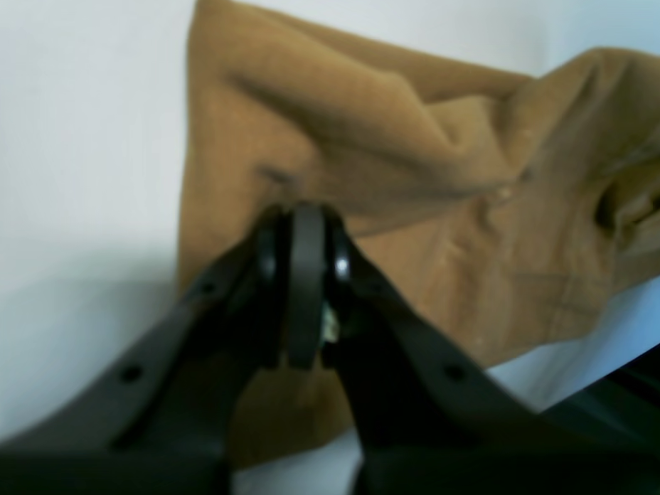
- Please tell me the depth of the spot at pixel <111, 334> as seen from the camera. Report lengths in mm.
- 124 mm
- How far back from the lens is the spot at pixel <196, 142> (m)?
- 0.117 m
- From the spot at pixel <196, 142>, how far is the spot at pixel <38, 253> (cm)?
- 5.6 cm
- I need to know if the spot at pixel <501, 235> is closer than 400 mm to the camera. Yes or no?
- yes
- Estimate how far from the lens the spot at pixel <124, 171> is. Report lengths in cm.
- 10.8 cm
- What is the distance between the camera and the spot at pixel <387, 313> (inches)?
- 3.2 in
